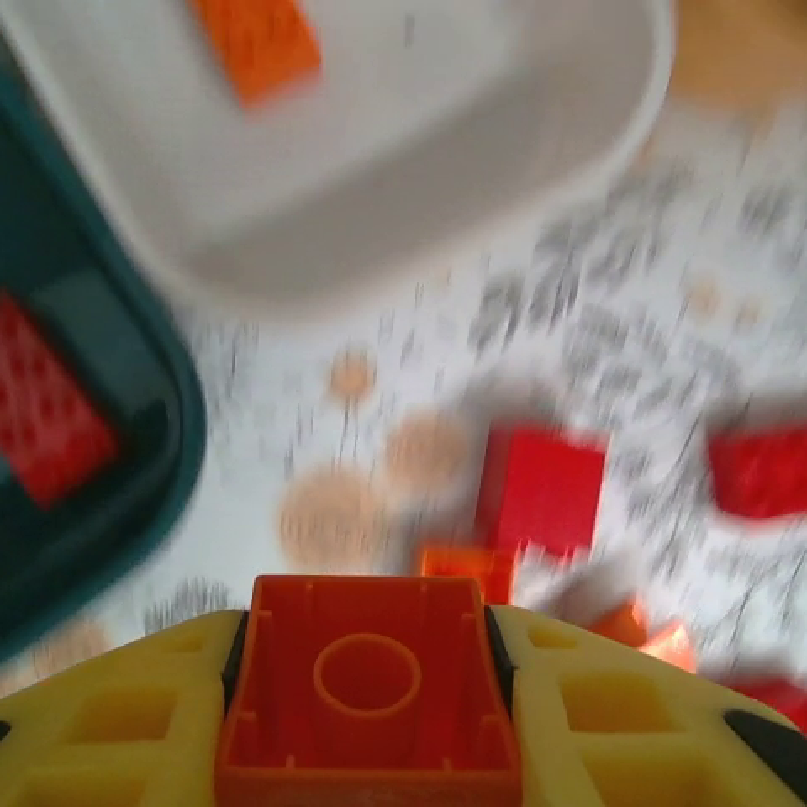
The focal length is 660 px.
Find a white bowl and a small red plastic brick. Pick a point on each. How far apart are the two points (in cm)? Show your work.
White bowl: pixel (453, 116), depth ≈ 23.6 cm
Small red plastic brick: pixel (0, 369), depth ≈ 21.3 cm
Offset across the image ≈ 17.7 cm
Depth offset = 23.6 - 21.3 = 2.3 cm
Total distance = sqrt(offset across the image^2 + depth offset^2) = sqrt(17.7^2 + 2.3^2) = 17.8 cm
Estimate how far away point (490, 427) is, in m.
0.240
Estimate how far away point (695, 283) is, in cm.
24.3
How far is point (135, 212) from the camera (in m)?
0.181
